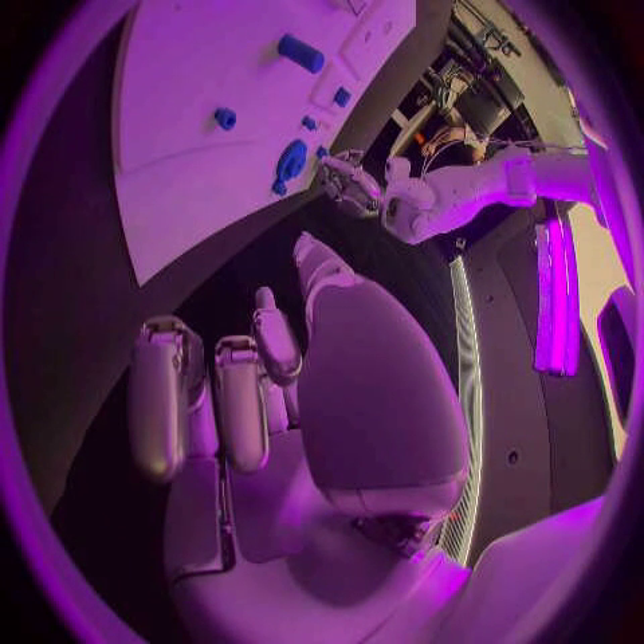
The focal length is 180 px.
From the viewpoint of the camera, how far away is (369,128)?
0.42m

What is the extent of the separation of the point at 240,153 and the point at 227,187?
0.119ft

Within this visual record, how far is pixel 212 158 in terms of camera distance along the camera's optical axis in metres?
0.13

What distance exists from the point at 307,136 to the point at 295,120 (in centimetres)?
5.8

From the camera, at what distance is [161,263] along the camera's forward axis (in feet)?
0.51

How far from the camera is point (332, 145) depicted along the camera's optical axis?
0.33 meters

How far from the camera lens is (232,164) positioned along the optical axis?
0.16 metres

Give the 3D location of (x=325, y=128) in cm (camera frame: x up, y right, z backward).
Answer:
(27.5, 1.5, -25.2)

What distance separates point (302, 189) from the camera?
1.262 feet

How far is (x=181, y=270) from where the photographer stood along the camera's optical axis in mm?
212

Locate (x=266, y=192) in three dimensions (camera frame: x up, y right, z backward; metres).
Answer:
(0.170, -0.083, -0.263)

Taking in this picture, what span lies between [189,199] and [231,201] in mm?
72

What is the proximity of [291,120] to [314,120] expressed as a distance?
6.0cm

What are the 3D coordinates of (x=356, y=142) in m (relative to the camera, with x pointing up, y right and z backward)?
(0.429, 0.118, -0.435)

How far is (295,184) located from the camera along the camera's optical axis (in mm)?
334

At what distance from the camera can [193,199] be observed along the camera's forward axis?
142mm

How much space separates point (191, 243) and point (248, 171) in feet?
0.33
